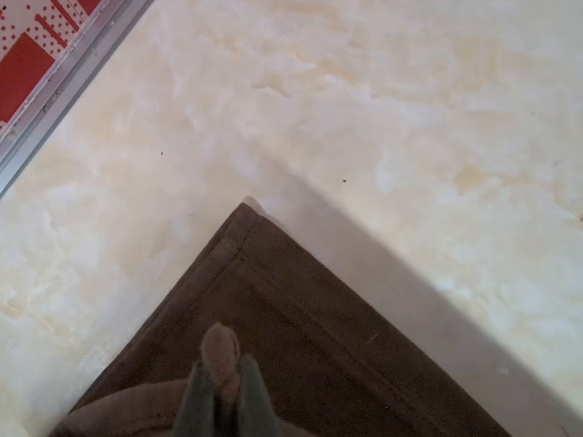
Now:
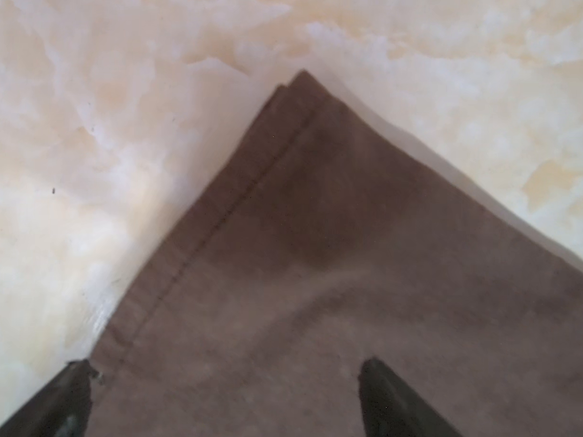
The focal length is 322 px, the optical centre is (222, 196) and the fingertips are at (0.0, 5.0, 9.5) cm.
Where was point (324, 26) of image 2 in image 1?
[335, 77]
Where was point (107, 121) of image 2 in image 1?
[202, 116]
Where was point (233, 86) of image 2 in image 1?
[279, 104]
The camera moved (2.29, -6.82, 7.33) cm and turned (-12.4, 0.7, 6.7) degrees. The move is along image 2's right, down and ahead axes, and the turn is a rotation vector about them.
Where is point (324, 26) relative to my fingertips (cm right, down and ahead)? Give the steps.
Match in image 1: (335, 77)
Lens distortion: small
With the camera's turn undone = (335, 77) rotated by (12.4, -0.7, -6.7) degrees = (323, -24)
Disparity in y = -24 - 26 = -50 px
Pixels from centre = -24 - 196 = -220 px
Depth = (focal length * move down - pixels from centre * move ahead) / disparity = (322 * (-6.82) - (-220) * 7.33) / (-50) = (-2196.04 - (-1612.6)) / (-50) = -583.44 / (-50) = 11.7 cm
Right of the camera ~ 3.7 cm
Down from the camera ~ -5.8 cm
From the fingertips = (right, down, depth) - fingertips = (3.7, -5.8, 11.7) - (0.0, 5.0, 9.5) = (3.7, -10.8, 2.2) cm
Would the fingertips close on that exact spot? no
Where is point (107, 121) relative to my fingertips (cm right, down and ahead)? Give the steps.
Match in image 1: (202, 116)
Lens distortion: small
With the camera's turn undone = (202, 116) rotated by (12.4, -0.7, -6.7) degrees = (182, 40)
Disparity in y = 40 - 121 = -81 px
Pixels from centre = 40 - 196 = -156 px
Depth = (focal length * move down - pixels from centre * move ahead) / disparity = (322 * (-6.82) - (-156) * 7.33) / (-81) = (-2196.04 - (-1143.48)) / (-81) = -1052.56 / (-81) = 13.0 cm
Right of the camera ~ -4.7 cm
Down from the camera ~ -2.9 cm
From the fingertips = (right, down, depth) - fingertips = (-4.7, -2.9, 13.0) - (0.0, 5.0, 9.5) = (-4.7, -7.9, 3.5) cm
Would the fingertips close on that exact spot? no
